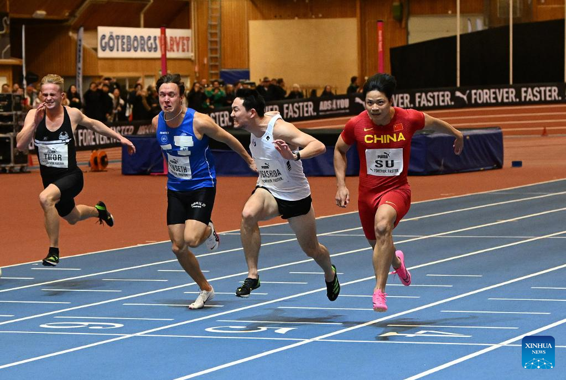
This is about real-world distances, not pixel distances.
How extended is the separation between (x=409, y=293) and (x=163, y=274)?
286 cm

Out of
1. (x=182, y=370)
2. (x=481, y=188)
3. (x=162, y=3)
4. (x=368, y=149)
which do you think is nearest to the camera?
(x=182, y=370)

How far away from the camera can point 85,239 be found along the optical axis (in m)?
14.3

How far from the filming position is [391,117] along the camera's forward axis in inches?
328

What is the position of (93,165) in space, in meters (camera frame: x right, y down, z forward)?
(-4.80, -0.62, 26.77)

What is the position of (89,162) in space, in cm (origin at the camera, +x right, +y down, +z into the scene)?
(-527, -74, 2872)

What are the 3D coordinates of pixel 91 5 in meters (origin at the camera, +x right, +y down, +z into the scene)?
(-7.42, -7.14, 40.81)

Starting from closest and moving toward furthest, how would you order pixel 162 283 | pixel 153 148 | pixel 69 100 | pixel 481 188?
1. pixel 162 283
2. pixel 481 188
3. pixel 153 148
4. pixel 69 100

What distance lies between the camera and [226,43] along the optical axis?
4862 centimetres

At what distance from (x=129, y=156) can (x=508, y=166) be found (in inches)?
364

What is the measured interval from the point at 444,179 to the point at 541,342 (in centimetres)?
1569

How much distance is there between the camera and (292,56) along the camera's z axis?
49.1 meters

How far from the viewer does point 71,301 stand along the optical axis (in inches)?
376

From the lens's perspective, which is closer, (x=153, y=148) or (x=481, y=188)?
(x=481, y=188)

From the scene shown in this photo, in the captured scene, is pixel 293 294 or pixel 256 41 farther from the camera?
pixel 256 41

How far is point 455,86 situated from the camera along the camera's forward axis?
4394 cm

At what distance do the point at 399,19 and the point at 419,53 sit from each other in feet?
11.8

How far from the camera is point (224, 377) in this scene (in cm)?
650

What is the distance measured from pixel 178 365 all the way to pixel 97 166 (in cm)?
2042

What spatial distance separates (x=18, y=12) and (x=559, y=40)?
20.2 m

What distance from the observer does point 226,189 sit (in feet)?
70.1

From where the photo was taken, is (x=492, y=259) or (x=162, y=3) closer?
(x=492, y=259)

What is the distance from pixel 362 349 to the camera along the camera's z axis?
7277 mm
